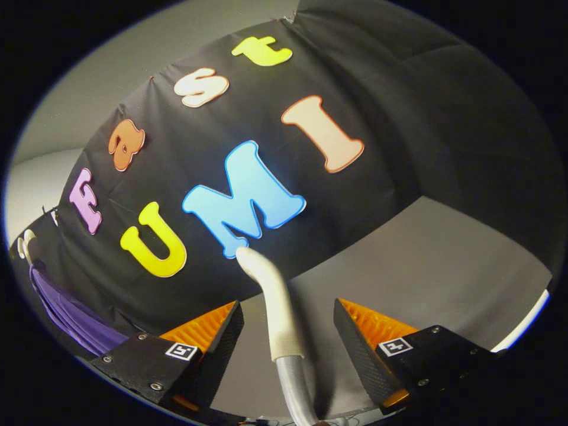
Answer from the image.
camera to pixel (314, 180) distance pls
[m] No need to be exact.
Somewhere near 0.59 metres.
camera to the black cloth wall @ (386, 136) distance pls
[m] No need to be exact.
Somewhere near 0.54 metres.
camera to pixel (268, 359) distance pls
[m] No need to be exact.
Somewhere near 0.20 metres.
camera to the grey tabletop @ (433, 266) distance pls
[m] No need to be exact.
Somewhere near 0.19 metres.
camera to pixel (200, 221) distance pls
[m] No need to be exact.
Somewhere near 0.62 metres.
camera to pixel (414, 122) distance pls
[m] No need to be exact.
Somewhere near 0.44 metres.
